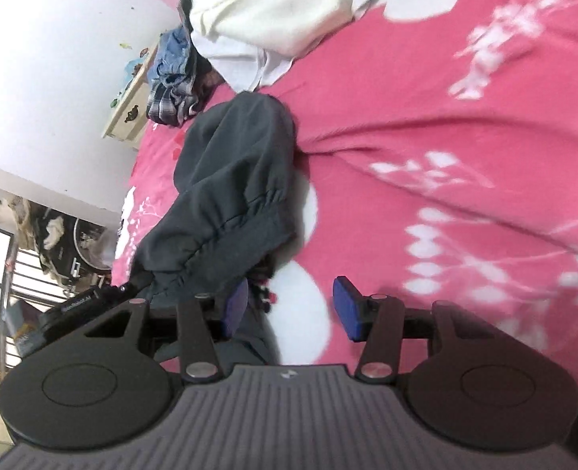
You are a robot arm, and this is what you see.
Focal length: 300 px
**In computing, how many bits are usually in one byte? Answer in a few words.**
Eight bits

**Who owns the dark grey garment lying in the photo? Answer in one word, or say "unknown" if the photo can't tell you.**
Unknown

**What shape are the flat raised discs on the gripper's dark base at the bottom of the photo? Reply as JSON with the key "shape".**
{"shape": "round"}

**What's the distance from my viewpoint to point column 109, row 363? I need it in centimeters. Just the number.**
5.3

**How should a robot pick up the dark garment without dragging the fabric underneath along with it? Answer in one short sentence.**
Pinch a raised fold of the garment gently and lift it straight up.

